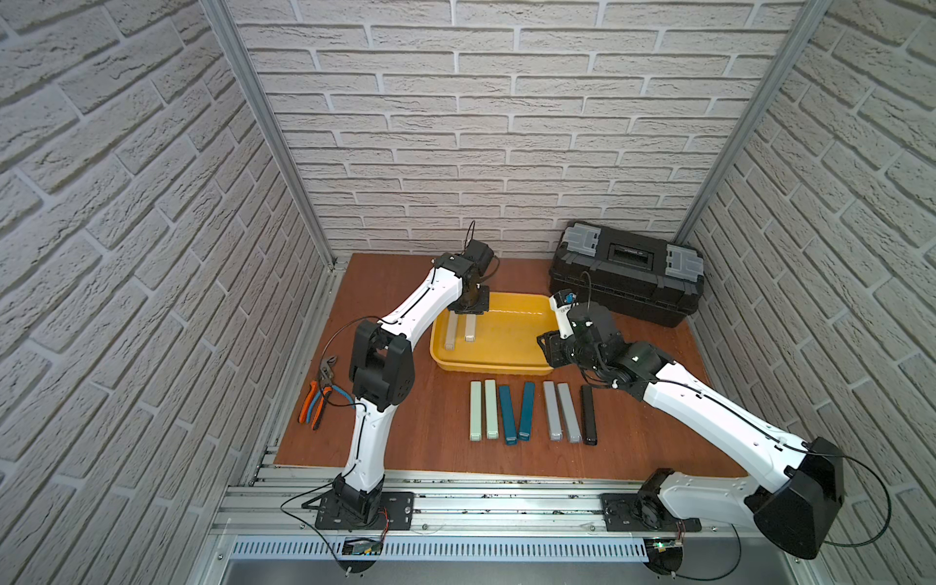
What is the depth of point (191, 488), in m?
0.681
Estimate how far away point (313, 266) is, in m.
1.177
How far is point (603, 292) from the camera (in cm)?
101.2
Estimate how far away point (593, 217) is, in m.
1.142
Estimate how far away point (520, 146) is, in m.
0.957
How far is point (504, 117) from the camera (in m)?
0.891
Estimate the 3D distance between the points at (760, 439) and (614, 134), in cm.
77.8
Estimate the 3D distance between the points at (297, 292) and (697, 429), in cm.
104.7
